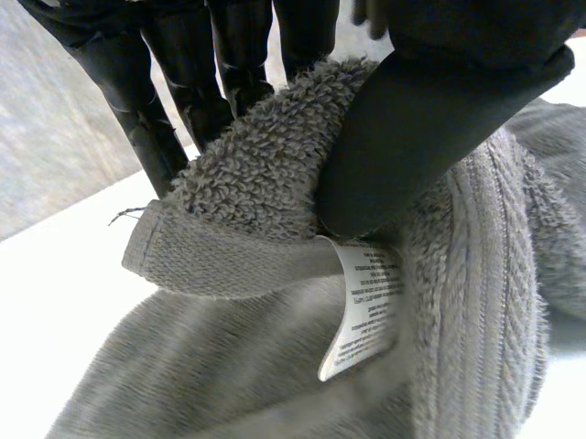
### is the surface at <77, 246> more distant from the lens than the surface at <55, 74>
No.

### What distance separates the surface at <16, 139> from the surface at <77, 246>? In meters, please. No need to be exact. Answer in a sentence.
A straight line from the surface at <16, 139> to the surface at <77, 246> would be 0.22m long.

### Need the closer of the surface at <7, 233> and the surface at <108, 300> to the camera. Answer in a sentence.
The nearer to the camera, of the surface at <7, 233> and the surface at <108, 300>, is the surface at <108, 300>.

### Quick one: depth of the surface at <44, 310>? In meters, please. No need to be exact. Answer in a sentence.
Along the camera's viewing axis, the surface at <44, 310> is 0.39m out.

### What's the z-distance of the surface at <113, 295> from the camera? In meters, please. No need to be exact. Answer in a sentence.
The range from the camera to the surface at <113, 295> is 0.38m.

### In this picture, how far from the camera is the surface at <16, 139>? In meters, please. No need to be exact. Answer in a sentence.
In camera coordinates, the surface at <16, 139> has a depth of 0.56m.

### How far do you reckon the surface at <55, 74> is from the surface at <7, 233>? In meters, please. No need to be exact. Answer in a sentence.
The distance from the surface at <55, 74> to the surface at <7, 233> is 0.27m.

